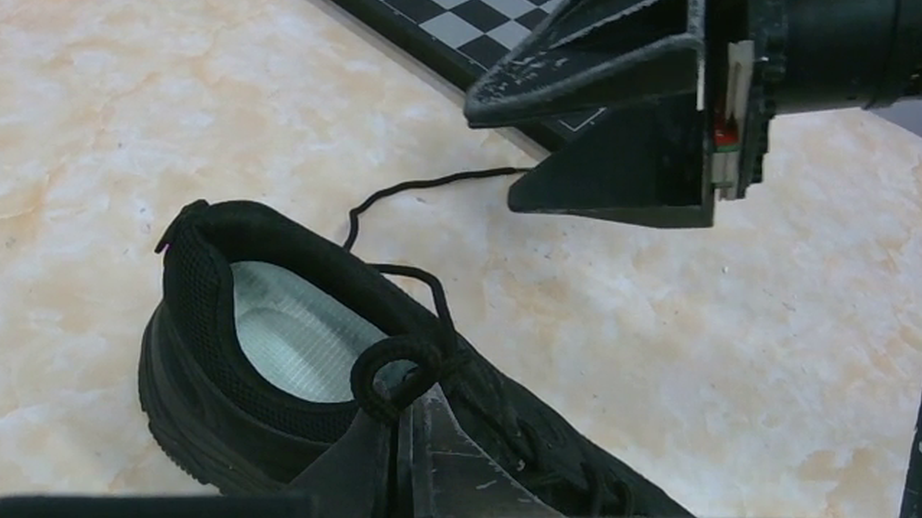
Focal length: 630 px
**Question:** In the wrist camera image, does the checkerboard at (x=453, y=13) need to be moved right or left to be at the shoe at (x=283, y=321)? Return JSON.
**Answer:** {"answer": "left"}

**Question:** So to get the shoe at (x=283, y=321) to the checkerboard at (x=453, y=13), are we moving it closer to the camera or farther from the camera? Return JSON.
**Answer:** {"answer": "farther"}

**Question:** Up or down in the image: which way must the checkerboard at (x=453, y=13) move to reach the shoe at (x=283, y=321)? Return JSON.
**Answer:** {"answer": "down"}

